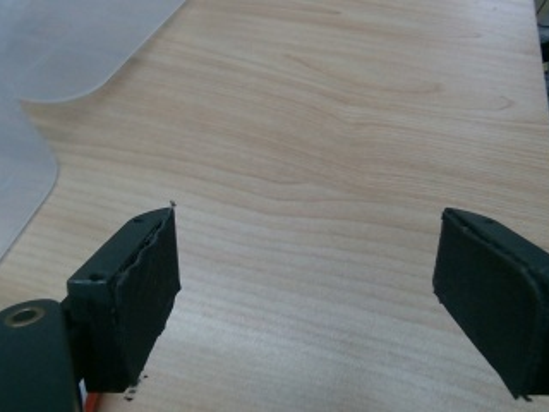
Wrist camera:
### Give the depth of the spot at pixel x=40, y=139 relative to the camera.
About 18.3 centimeters.

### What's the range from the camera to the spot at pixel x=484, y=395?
About 14.0 centimeters.

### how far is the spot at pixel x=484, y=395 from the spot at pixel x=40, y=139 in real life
About 22.6 centimeters.

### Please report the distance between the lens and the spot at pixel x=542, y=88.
About 22.8 centimeters.

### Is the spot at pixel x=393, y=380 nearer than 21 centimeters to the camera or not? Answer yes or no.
Yes.

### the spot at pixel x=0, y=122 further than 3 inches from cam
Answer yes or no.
Yes.

